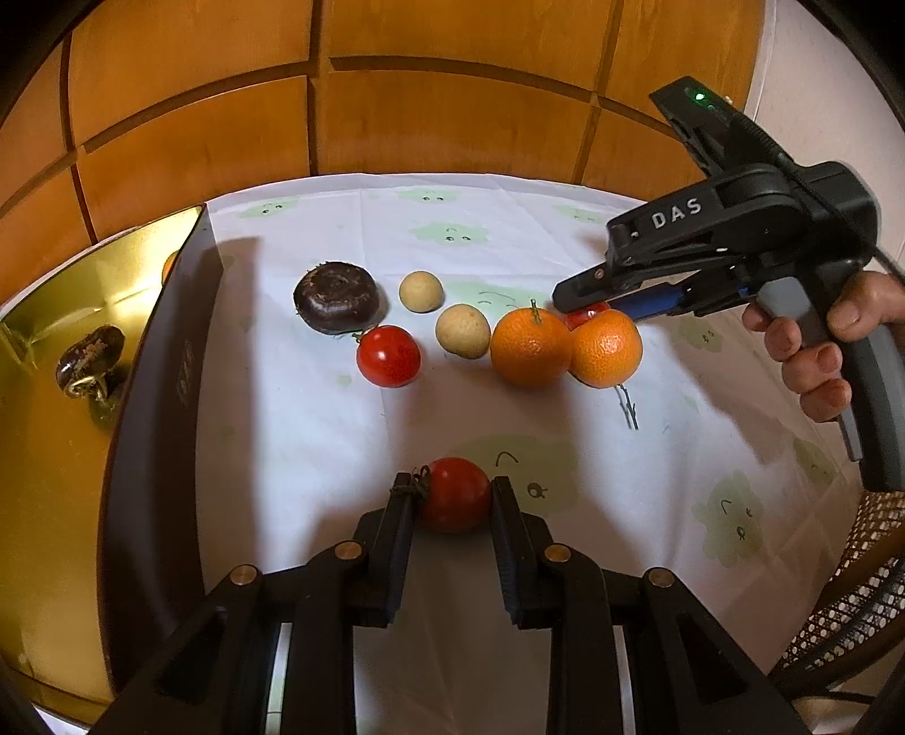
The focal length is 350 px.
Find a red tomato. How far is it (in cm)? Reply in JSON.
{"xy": [456, 495], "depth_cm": 10.8}
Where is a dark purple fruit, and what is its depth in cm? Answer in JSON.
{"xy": [337, 295], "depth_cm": 16.3}
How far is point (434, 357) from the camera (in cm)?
17.4
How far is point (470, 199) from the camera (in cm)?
33.2
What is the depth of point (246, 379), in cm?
14.8
